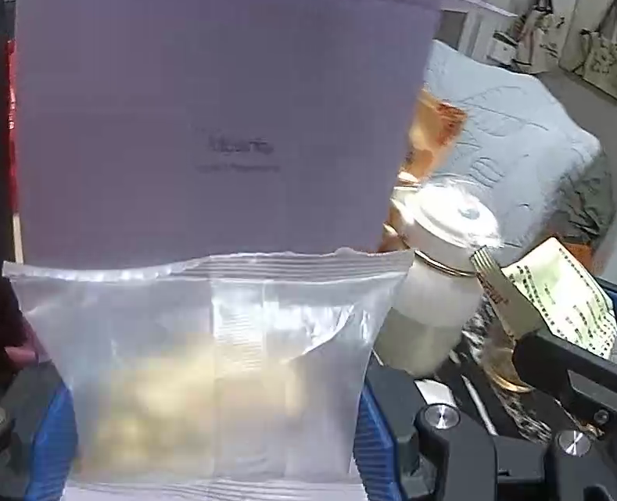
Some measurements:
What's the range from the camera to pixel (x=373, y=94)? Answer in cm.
The depth is 25.7 cm.
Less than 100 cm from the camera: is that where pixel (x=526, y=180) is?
yes
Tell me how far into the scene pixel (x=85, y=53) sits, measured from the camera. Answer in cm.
That's 17.6 cm.
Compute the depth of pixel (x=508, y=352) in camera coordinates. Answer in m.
Maybe 0.410 m.
